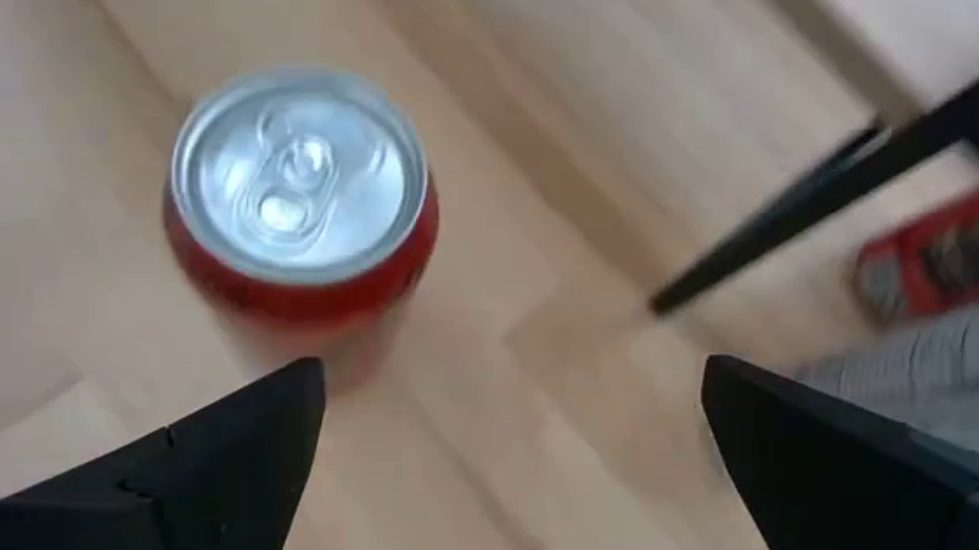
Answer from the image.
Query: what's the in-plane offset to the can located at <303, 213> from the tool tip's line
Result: 4.7 cm left / 2.6 cm up
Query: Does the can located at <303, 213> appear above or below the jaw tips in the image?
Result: above
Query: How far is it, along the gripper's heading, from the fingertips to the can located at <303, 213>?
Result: ~2.5 cm
